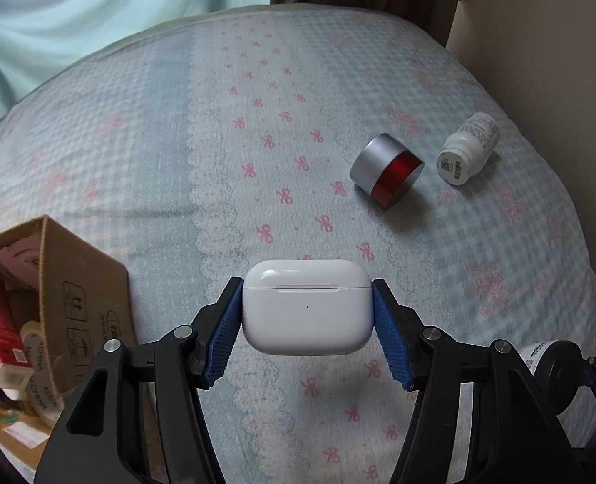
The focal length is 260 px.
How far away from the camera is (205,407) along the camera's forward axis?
15.3 centimetres

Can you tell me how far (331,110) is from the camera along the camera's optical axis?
0.251 meters

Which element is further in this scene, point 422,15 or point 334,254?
point 422,15

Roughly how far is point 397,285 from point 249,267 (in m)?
0.116

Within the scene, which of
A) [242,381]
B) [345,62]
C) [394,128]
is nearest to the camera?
[242,381]

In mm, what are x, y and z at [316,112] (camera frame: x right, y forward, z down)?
(19, 248, -137)

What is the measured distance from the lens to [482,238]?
0.673 ft

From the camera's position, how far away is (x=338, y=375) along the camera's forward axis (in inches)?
6.58

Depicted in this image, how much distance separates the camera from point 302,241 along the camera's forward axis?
7.88 inches

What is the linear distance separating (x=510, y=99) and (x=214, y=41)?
2.183 ft

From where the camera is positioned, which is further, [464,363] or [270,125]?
[270,125]

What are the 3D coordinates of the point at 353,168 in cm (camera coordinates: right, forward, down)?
(4.5, 19.8, -5.9)

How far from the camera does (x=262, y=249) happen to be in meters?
0.196

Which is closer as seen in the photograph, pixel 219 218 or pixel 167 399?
pixel 167 399

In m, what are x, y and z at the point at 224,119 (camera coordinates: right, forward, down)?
(-0.079, 0.239, -0.127)

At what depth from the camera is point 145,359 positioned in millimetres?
69

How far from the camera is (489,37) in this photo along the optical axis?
13.55 inches

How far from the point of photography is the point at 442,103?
0.894 feet

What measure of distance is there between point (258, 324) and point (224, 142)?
0.188m

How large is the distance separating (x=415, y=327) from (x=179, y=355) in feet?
0.259

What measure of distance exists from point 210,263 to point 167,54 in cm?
35.9

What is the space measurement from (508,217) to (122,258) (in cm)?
39.0

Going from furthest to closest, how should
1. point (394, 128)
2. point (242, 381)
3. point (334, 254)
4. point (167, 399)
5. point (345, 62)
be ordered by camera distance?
1. point (345, 62)
2. point (394, 128)
3. point (334, 254)
4. point (242, 381)
5. point (167, 399)
